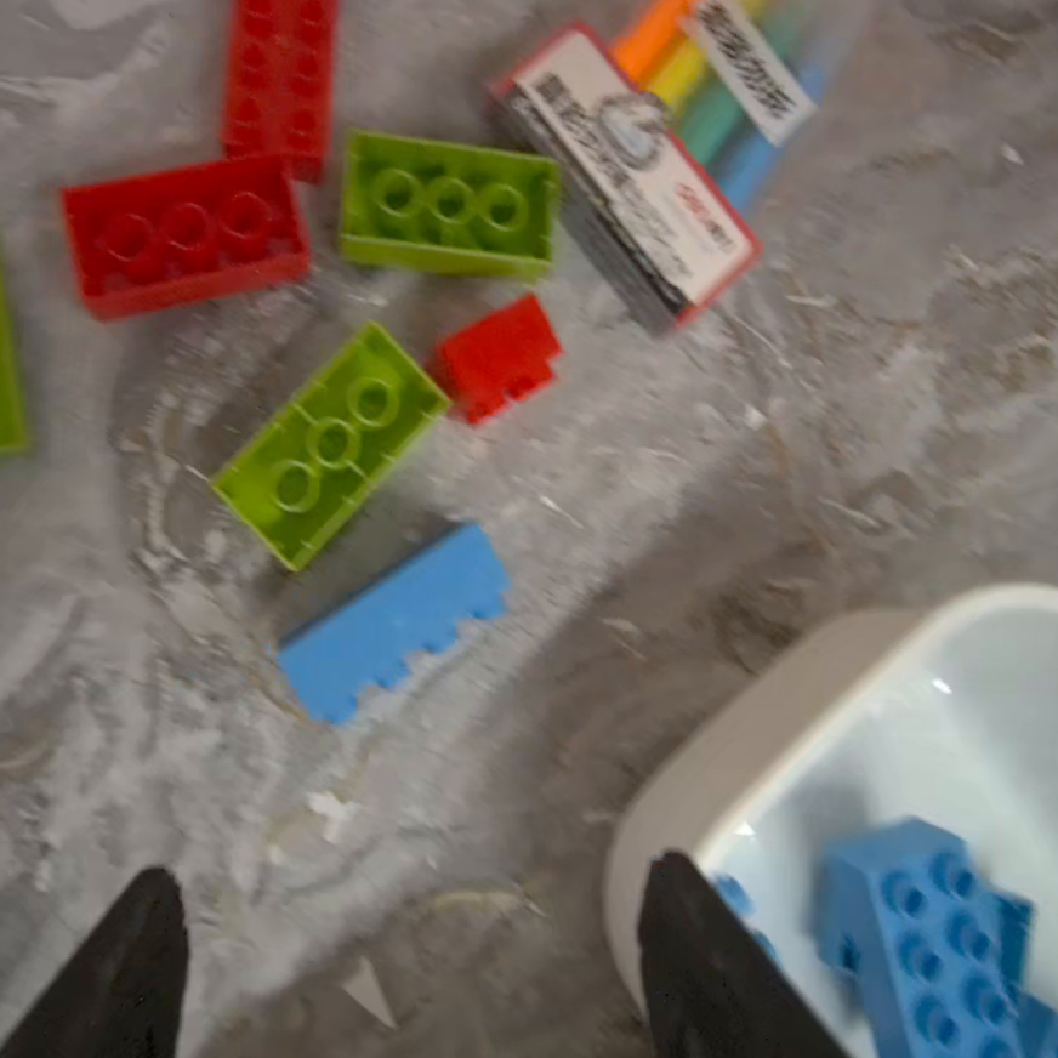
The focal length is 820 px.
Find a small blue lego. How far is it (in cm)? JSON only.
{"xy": [358, 646], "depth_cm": 21.7}
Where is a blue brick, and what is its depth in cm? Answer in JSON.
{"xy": [909, 919], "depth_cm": 22.4}
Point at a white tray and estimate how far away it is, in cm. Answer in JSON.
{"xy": [997, 716], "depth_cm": 25.9}
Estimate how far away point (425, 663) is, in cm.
25.0
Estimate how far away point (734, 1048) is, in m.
0.069
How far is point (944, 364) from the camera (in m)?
0.288
